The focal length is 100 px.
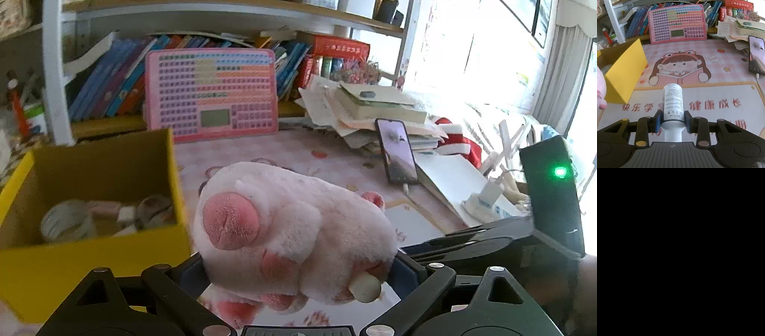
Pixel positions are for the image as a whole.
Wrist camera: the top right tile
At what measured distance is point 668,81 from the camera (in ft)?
1.086

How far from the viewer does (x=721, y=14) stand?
0.489m

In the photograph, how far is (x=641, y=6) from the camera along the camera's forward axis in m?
0.568

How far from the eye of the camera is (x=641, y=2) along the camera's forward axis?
59.9 centimetres

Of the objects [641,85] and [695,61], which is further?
[695,61]

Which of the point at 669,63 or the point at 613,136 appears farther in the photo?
the point at 669,63

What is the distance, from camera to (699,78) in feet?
1.069

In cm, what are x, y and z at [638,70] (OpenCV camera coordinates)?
(-14.8, -4.9, 35.5)

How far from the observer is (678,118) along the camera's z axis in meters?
0.119

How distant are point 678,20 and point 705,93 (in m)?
0.428

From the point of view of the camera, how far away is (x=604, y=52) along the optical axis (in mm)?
381

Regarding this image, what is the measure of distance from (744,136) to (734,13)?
2.439 ft

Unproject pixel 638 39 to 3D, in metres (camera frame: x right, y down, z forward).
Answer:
(-0.150, -0.162, 0.344)

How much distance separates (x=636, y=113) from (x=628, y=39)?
57.1 cm

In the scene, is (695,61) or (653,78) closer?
(653,78)

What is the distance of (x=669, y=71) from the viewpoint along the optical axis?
36.6 cm

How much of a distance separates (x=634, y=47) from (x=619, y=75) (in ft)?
0.400

